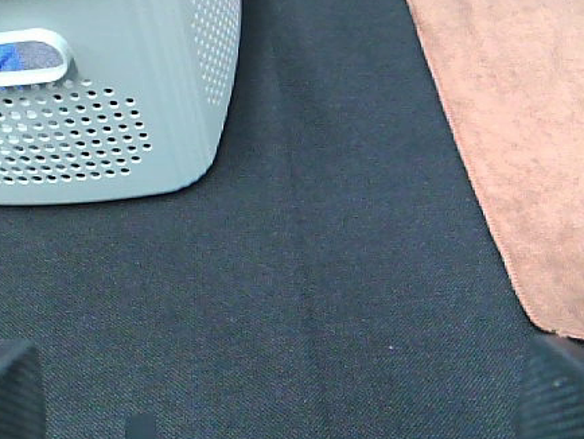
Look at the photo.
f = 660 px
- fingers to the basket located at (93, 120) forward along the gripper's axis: 12.1 in
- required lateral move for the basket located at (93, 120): left
